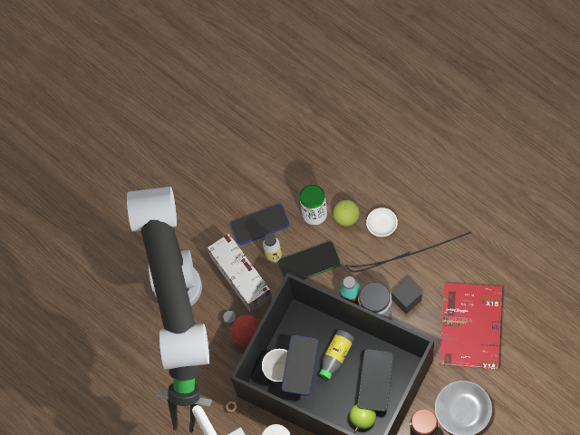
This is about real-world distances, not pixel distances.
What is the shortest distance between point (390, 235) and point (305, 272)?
0.793 feet

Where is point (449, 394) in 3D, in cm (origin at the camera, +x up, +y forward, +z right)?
(-44.0, 381.3, 39.5)

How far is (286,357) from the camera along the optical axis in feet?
12.449

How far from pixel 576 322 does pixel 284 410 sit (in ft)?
2.551

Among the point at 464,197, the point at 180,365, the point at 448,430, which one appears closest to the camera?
the point at 180,365

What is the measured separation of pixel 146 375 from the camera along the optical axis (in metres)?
3.897

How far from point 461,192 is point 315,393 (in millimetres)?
662

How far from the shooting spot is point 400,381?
384.1cm

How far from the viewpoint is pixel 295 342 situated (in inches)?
149.87

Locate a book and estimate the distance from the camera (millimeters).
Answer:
[470, 325], 3870 millimeters

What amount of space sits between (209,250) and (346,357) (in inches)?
17.50

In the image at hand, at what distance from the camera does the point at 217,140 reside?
4132mm

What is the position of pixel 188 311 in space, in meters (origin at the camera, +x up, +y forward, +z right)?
(-0.217, 3.548, -0.236)

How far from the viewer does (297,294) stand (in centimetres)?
389.4

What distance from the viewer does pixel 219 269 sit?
3.982 m

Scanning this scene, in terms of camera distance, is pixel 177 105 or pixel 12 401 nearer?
pixel 12 401

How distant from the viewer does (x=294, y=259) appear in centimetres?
397.9

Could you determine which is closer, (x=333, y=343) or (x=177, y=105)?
(x=333, y=343)

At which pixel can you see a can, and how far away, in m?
[313,204], 3.910 m
